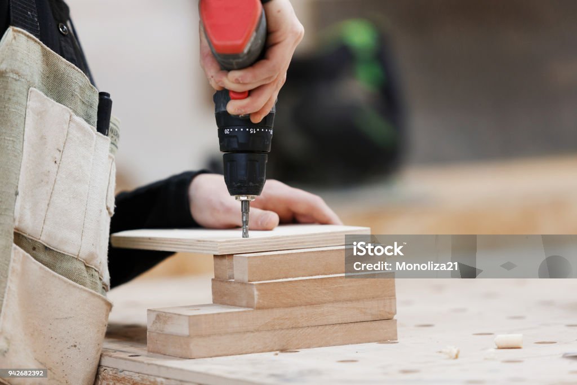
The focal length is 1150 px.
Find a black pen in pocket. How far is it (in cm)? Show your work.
Position in the image: (103, 113)
Endpoints: (102, 135), (105, 92)
Size in the image = √((105 - 102)² + (135 - 92)²) = 43 px
Physical size ≈ 4.2 cm
Depth = focal length × physical size / size in the image = 1150 × 4.2 / 43 = 112.3 cm
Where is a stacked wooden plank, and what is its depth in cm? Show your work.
Position in the image: (279, 304)
Endpoints: (149, 325), (393, 287)
Size in the image = √((393 - 149)² + (325 - 287)²) = 247 px
Physical size ≈ 23.5 cm
Depth = focal length × physical size / size in the image = 1150 × 23.5 / 247 = 109.4 cm
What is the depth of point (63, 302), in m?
1.059
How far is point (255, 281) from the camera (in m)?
1.079
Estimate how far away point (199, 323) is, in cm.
104.1
